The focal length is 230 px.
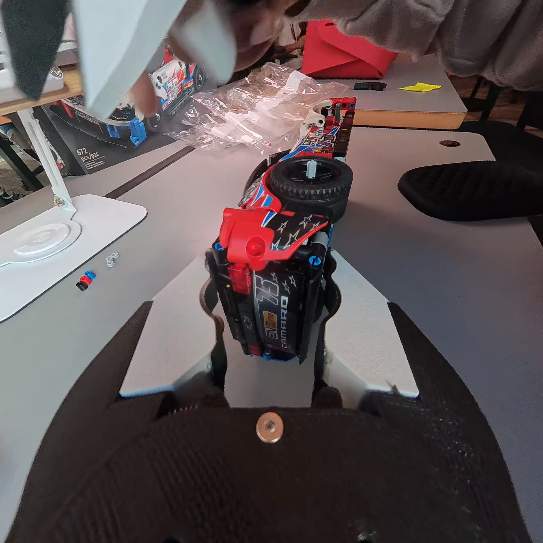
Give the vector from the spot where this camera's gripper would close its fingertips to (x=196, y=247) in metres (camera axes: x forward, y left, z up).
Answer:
(0.134, 0.094, 0.016)

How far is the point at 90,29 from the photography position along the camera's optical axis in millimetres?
64

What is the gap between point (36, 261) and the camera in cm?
28.0

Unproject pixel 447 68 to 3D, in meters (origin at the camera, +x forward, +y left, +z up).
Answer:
(0.214, -0.166, 0.191)

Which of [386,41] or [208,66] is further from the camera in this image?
[386,41]

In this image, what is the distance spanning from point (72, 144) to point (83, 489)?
1.882 feet

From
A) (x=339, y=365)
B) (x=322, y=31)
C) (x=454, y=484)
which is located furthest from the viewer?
(x=322, y=31)

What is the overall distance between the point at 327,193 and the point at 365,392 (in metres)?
0.083

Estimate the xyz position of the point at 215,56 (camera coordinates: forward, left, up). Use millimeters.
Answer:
(101, 25, 95)

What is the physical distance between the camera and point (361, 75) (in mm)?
785

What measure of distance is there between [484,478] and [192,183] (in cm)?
45.0

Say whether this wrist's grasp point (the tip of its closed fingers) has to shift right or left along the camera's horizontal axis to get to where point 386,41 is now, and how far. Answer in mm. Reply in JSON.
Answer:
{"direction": "right", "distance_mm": 102}

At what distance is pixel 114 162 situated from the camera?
0.484 m

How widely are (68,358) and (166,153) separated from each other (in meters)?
0.477

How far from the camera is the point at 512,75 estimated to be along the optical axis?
0.194 metres

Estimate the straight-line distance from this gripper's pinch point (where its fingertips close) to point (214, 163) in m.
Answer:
0.389

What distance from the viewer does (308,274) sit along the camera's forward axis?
9.9cm

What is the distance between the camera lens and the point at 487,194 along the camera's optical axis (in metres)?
0.291

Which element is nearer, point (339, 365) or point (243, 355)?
point (339, 365)

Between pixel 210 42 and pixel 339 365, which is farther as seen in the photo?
pixel 210 42

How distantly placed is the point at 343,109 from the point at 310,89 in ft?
1.433

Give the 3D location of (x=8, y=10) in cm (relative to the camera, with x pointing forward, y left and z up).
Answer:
(7.0, 8.1, 8.1)

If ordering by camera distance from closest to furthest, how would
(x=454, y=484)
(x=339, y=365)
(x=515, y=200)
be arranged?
1. (x=454, y=484)
2. (x=339, y=365)
3. (x=515, y=200)

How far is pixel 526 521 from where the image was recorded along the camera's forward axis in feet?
0.388

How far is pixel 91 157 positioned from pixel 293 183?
53.4 centimetres

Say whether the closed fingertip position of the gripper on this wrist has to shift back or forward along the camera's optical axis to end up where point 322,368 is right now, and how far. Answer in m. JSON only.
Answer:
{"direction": "back", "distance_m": 0.078}

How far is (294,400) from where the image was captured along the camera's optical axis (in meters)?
0.164
